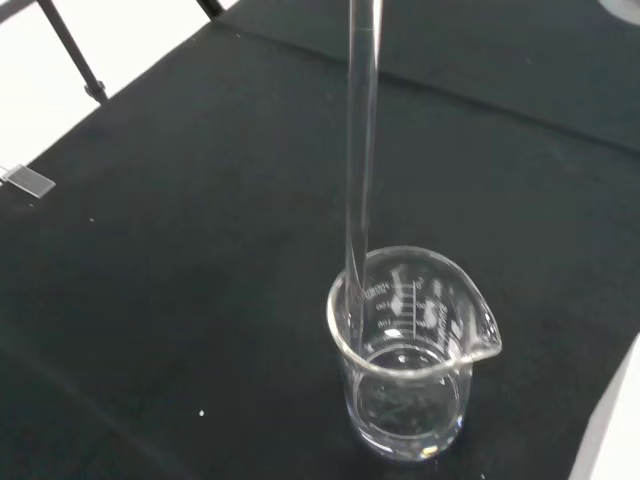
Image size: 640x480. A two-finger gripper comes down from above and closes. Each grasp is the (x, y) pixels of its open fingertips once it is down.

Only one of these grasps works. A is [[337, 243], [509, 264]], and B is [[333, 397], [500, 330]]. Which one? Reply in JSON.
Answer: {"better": "B", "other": "misses"}

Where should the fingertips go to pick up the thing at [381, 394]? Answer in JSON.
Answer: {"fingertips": [[317, 336], [509, 339]]}

